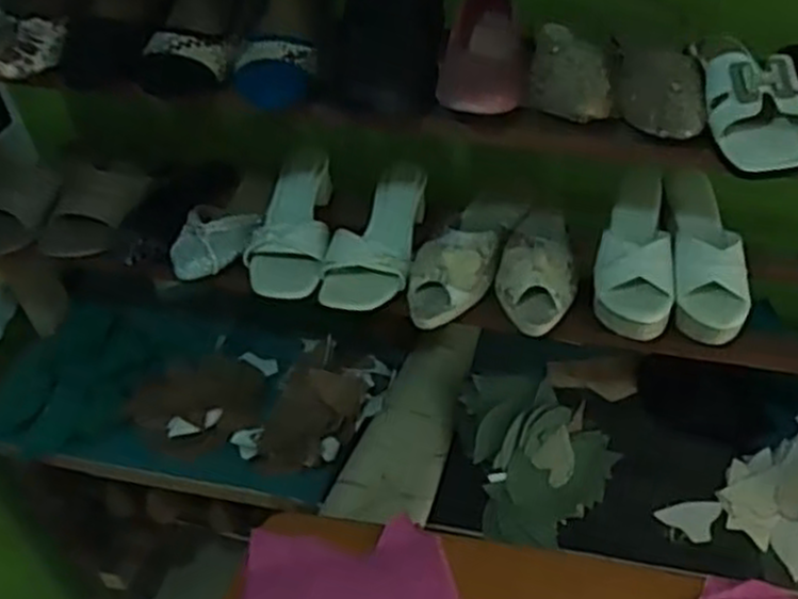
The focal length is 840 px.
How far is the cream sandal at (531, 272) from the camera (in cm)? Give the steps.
Opposite edges: (559, 211), (521, 333)
True size: about 14.6 cm
Size in the image = sqrt((559 - 521)^2 + (333 - 211)^2) = 128 px
Distance from the camera = focal length * true size / size in the image = 840 * 14.6 / 128 = 95.8 cm
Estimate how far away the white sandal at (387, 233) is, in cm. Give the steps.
Opposite edges: (401, 164), (365, 311)
True size: about 17.6 cm
Size in the image = sqrt((401 - 365)^2 + (311 - 164)^2) = 151 px
Distance from the camera = focal length * true size / size in the image = 840 * 17.6 / 151 = 97.9 cm
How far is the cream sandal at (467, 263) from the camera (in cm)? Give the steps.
Opposite edges: (489, 198), (424, 329)
True size: about 16.9 cm
Size in the image = sqrt((489 - 424)^2 + (329 - 198)^2) = 146 px
Distance from the camera = focal length * true size / size in the image = 840 * 16.9 / 146 = 97.2 cm
